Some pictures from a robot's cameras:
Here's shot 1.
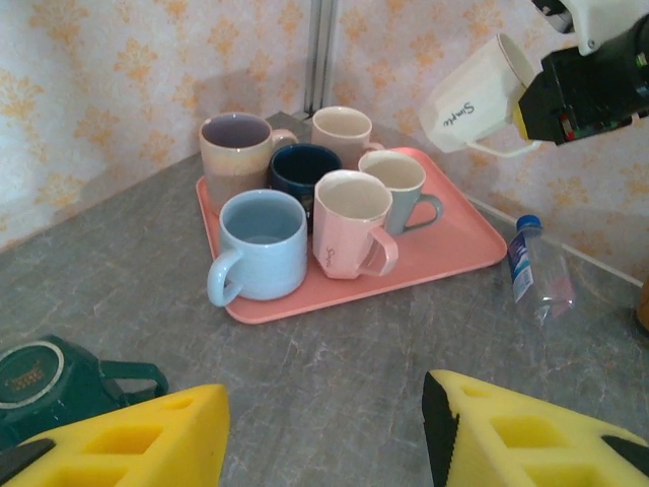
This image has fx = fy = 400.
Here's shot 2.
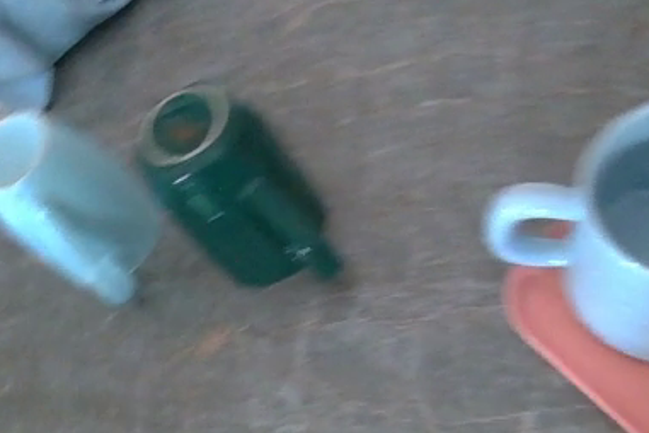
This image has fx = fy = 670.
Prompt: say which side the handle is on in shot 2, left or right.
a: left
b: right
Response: b

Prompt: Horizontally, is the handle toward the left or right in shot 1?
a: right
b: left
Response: b

